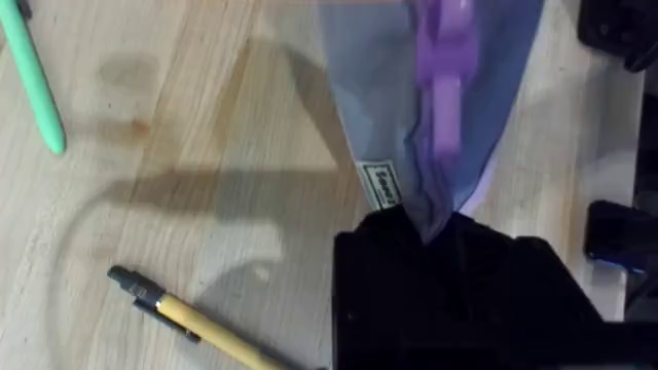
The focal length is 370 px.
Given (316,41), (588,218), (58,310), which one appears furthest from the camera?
(588,218)

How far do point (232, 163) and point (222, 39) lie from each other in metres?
0.082

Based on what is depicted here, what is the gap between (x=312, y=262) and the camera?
240mm

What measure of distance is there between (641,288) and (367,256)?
0.880 ft

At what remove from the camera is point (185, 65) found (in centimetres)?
23.7

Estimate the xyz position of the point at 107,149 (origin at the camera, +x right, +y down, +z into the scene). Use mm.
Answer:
(-130, -23, 222)

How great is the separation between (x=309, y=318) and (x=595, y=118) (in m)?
0.270

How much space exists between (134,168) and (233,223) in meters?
0.067

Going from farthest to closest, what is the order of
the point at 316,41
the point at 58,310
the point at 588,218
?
the point at 588,218 → the point at 316,41 → the point at 58,310

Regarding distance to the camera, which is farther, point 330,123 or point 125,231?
point 330,123

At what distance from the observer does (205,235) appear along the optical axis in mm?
228

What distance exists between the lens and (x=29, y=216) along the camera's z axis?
211 mm

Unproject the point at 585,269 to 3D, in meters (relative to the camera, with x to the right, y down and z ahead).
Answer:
(0.194, 0.061, 0.280)

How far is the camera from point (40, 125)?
0.210 m

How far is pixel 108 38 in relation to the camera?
0.750ft

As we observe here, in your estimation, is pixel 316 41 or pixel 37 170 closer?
pixel 37 170

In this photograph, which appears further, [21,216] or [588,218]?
[588,218]

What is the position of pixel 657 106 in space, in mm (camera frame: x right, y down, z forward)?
(280, -70, 317)

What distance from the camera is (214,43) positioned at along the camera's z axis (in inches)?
9.51

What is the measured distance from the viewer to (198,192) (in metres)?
0.230

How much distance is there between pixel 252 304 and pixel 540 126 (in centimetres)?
24.6

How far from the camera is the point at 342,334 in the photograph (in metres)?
0.120

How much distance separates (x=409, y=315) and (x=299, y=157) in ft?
0.473
